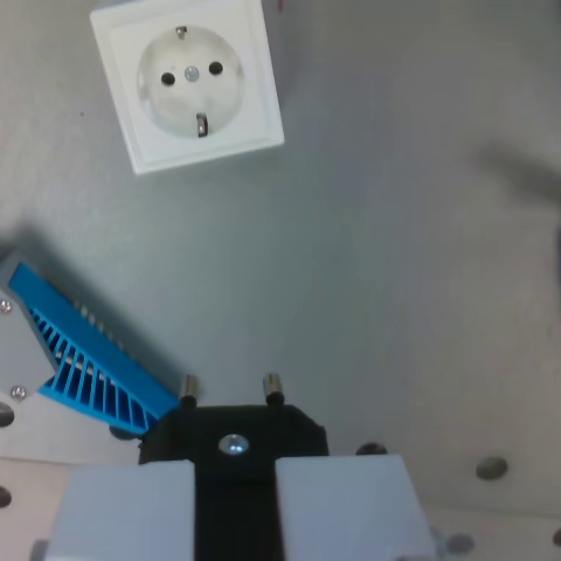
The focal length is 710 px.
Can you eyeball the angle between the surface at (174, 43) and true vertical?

~43 deg.

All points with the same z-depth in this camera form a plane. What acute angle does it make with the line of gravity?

~62 deg.

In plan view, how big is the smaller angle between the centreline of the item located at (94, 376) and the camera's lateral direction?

~52 deg.

